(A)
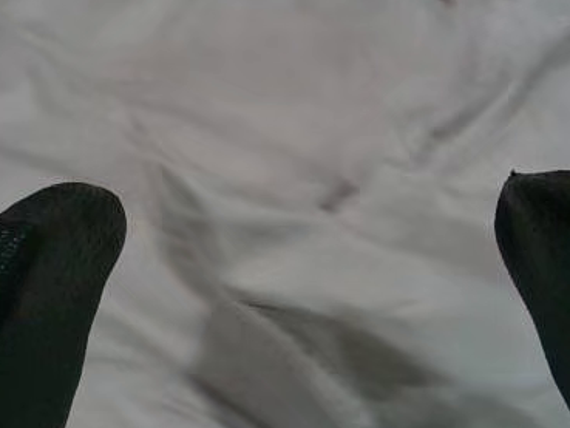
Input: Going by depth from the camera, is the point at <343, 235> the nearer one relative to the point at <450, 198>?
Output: yes
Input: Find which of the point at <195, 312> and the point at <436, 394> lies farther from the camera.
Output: the point at <195, 312>
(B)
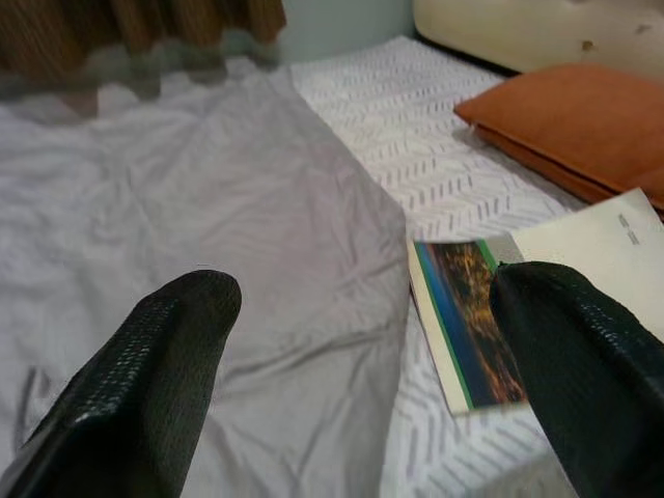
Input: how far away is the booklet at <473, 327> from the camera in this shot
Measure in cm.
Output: 41.8 cm
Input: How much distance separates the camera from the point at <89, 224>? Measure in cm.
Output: 56.5 cm
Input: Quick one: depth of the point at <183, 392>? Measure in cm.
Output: 7.2 cm
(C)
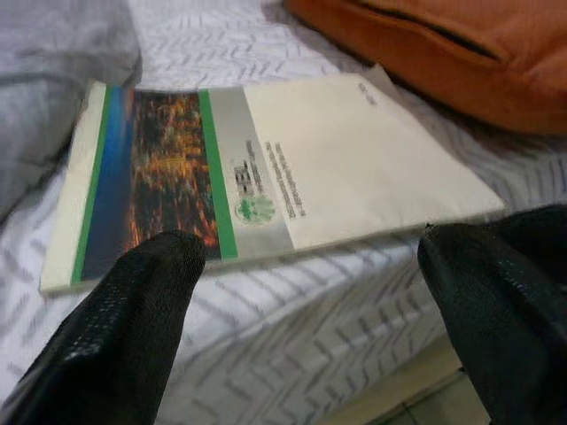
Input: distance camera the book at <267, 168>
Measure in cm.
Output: 26.1 cm
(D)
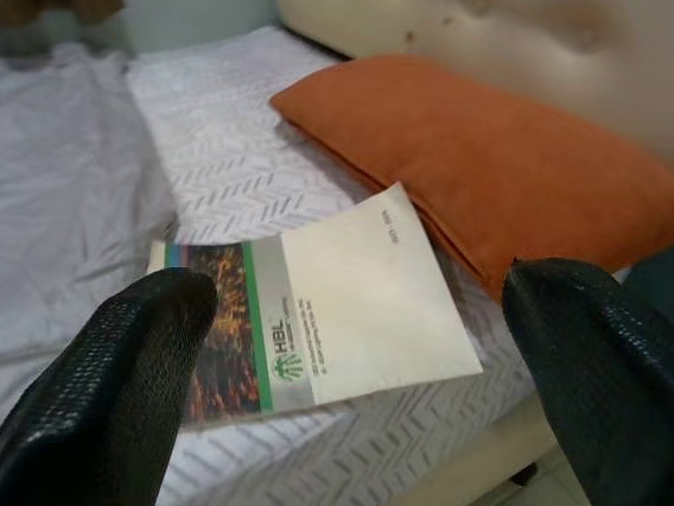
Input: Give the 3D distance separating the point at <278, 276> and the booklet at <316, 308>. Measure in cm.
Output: 5.7 cm
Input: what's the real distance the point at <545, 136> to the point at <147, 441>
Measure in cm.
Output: 46.7 cm
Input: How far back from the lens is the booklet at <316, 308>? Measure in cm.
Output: 45.1 cm
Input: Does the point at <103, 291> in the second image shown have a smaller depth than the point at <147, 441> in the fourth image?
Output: no
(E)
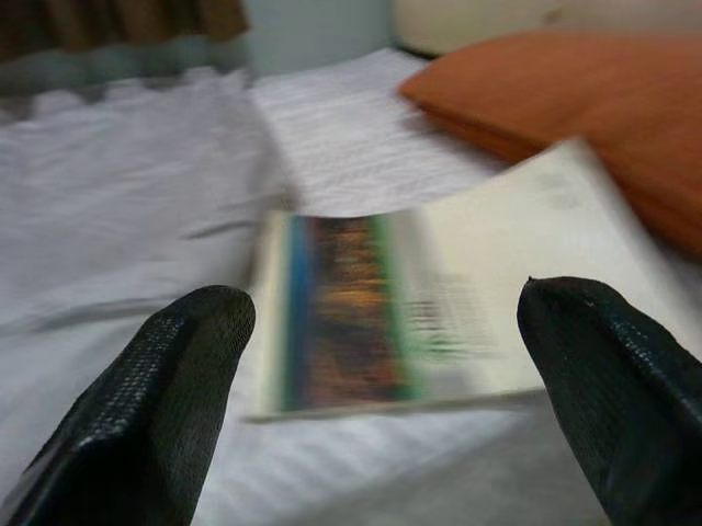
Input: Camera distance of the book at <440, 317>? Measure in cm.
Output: 30.7 cm
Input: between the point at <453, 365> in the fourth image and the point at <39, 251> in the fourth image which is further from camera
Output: the point at <39, 251> in the fourth image
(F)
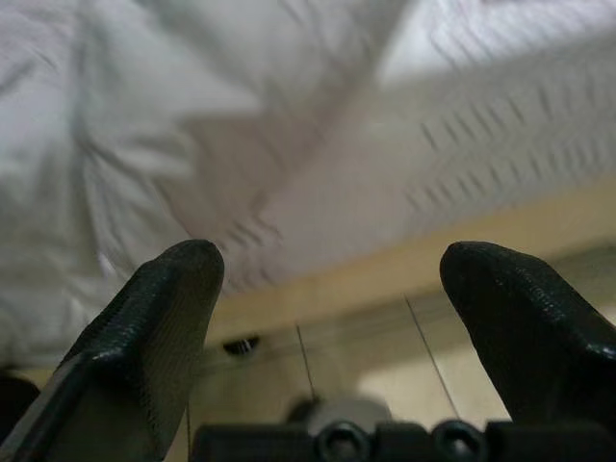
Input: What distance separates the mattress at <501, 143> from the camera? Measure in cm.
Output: 34.7 cm
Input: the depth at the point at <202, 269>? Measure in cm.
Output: 8.9 cm
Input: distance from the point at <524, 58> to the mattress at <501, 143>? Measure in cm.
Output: 7.3 cm
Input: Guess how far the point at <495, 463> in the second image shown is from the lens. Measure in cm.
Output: 34.2 cm
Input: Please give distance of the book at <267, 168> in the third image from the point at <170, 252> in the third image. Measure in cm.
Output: 18.3 cm
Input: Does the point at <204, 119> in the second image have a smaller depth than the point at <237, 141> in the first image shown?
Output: no
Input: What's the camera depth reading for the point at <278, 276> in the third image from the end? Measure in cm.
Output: 48.1 cm
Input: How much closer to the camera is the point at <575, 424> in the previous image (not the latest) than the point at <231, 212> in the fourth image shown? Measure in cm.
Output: 49.8 cm
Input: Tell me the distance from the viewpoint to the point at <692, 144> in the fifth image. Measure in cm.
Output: 27.7 cm
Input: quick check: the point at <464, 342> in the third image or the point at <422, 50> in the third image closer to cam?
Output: the point at <464, 342> in the third image
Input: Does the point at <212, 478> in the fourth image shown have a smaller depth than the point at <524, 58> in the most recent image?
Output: no
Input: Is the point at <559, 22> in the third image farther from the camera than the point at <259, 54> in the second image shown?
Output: no
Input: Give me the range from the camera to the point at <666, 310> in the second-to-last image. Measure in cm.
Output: 28.3 cm
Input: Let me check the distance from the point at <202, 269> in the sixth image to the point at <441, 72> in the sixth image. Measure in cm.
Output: 27.1 cm
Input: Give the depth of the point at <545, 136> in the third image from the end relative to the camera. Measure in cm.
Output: 45.5 cm
